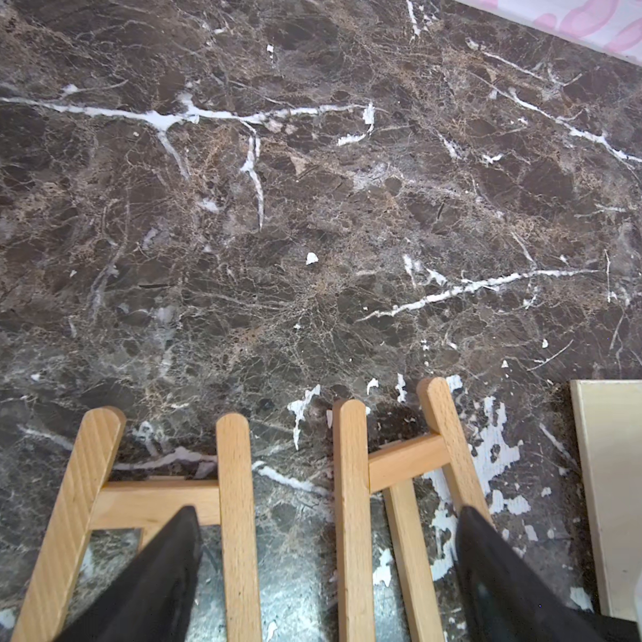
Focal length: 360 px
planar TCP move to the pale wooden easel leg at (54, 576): 5 inches to the left, then 4 inches down.
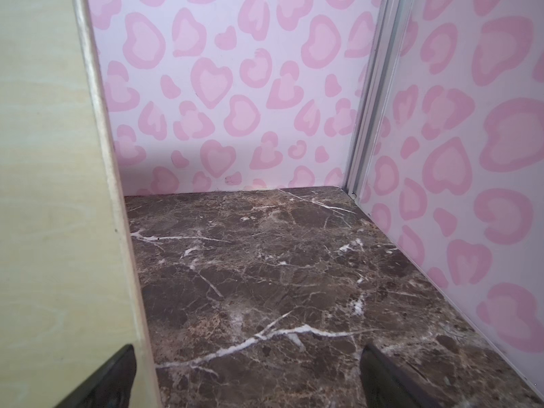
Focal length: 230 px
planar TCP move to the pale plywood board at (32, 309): 3 inches to the left, then 0 inches up.
